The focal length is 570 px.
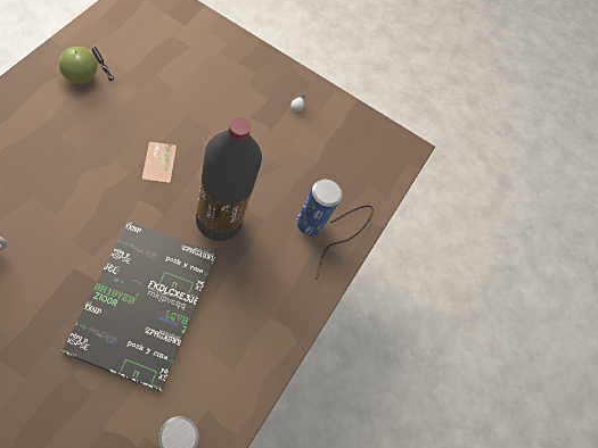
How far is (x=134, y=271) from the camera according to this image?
3.174 feet

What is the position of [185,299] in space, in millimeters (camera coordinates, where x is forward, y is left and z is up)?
(968, 197, -129)

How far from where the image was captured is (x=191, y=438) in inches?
30.28

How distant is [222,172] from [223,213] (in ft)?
0.40

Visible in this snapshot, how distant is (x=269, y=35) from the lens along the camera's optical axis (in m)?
2.14

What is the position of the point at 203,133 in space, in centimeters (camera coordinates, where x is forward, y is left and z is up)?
(112.9, 19.6, 18.4)

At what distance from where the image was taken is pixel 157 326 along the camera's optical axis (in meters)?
0.94

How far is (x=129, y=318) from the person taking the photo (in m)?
0.93

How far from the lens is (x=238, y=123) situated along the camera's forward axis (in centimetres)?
78.4

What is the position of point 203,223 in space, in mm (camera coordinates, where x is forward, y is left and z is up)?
(999, 172, 1)

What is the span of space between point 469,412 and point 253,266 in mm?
979

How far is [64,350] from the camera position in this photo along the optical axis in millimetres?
889

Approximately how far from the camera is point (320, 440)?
1572 millimetres

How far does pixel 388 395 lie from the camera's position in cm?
166.6

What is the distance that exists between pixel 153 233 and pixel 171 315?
0.503 feet
